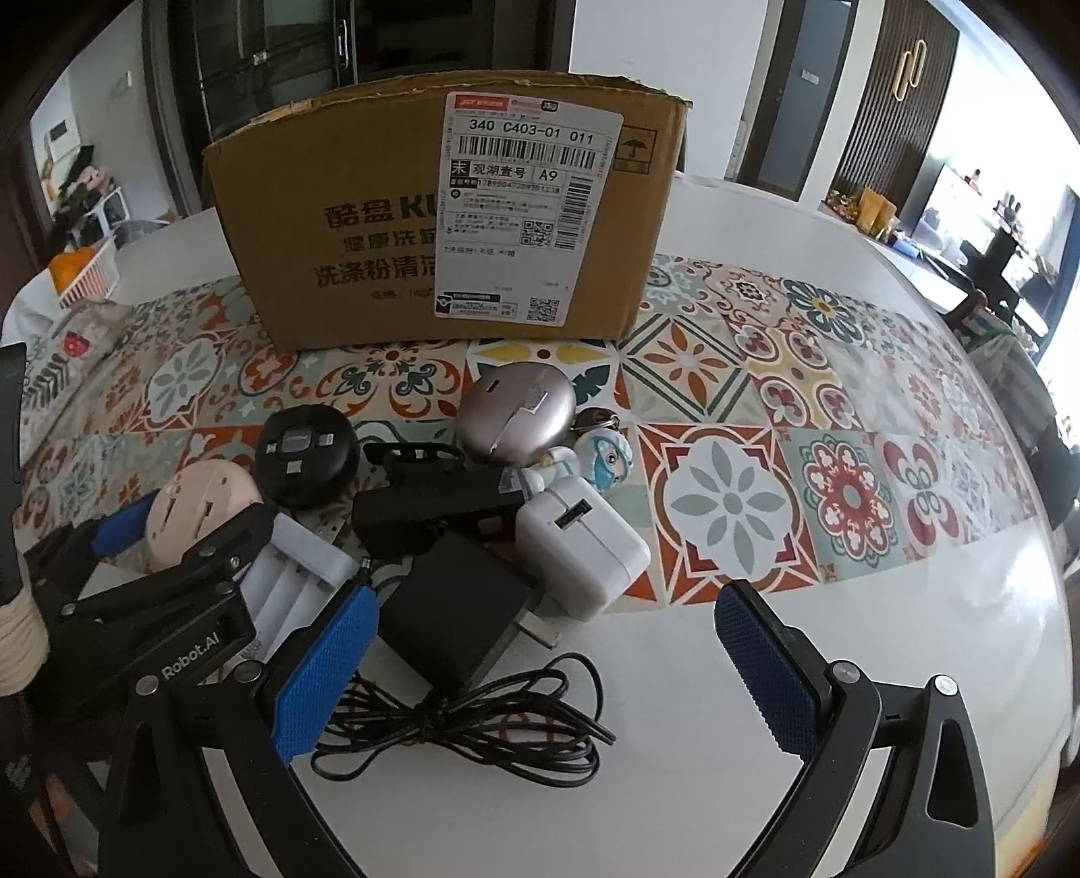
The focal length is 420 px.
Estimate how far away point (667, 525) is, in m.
0.189
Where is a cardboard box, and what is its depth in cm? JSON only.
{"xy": [439, 223], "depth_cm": 16.8}
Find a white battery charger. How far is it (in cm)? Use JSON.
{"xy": [298, 575], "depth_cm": 15.6}
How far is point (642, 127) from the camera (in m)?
0.129
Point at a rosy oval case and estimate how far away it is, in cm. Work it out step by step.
Location: (517, 412)
Edges: (458, 407), (573, 420)
Size in pixels = sqrt((573 - 458)^2 + (420 - 407)^2) = 116 px
Actual size ≈ 5.4 cm
Distance = focal length * actual size / size in pixels = 420 * 5.4 / 116 = 19.6 cm
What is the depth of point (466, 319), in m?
0.221
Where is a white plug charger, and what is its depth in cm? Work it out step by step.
Location: (584, 541)
Edges: (532, 496), (621, 596)
Size in pixels = sqrt((621 - 532)^2 + (596 - 496)^2) = 134 px
Actual size ≈ 4.6 cm
Distance = focal length * actual size / size in pixels = 420 * 4.6 / 134 = 14.4 cm
